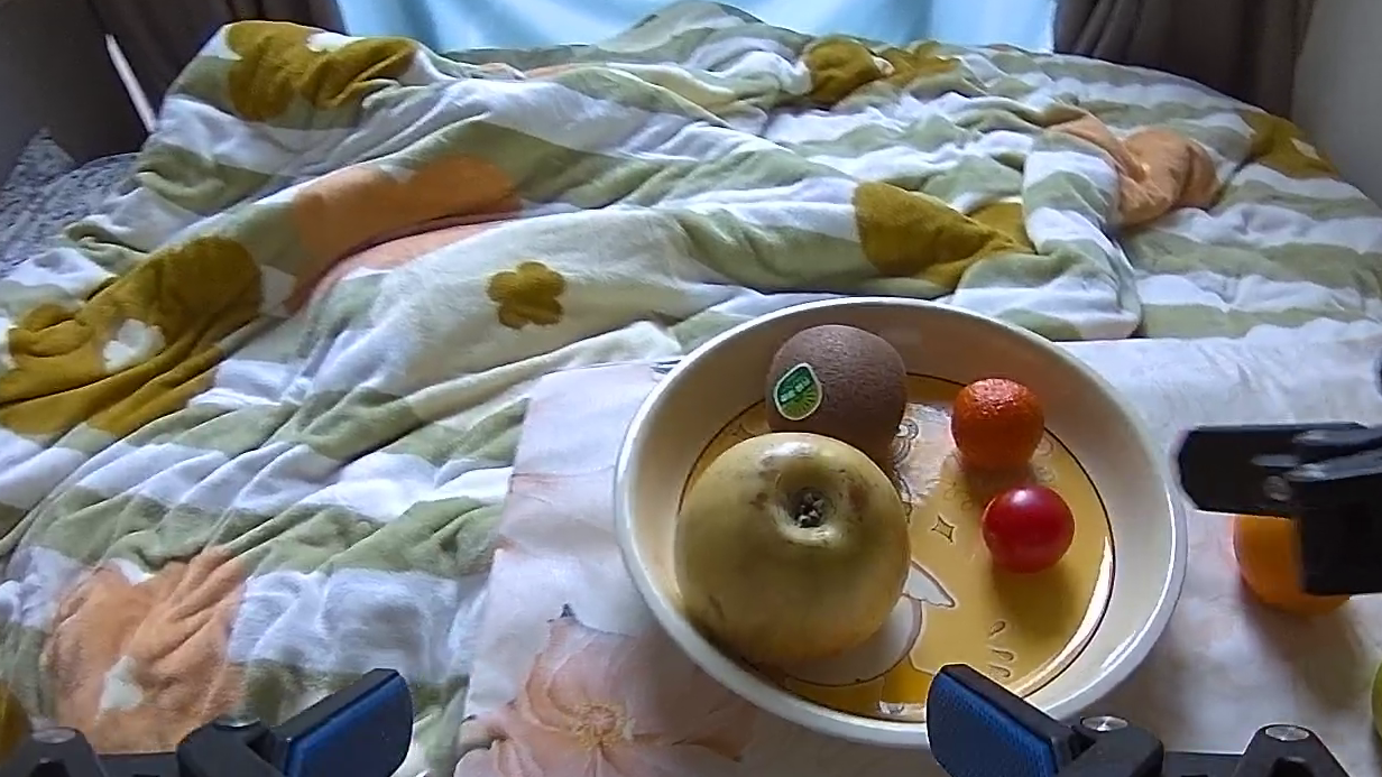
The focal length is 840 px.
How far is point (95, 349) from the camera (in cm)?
68.9
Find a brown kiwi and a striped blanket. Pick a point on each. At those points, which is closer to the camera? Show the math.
Brown kiwi: pixel (835, 386), depth ≈ 28.7 cm
Striped blanket: pixel (443, 262), depth ≈ 70.1 cm
Comparison: 28.7 < 70.1
Closer: brown kiwi
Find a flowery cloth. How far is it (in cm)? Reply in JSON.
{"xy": [578, 714], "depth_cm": 25.8}
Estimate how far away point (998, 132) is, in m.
0.853
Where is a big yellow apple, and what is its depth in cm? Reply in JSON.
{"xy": [790, 561], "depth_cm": 22.2}
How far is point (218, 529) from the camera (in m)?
0.588
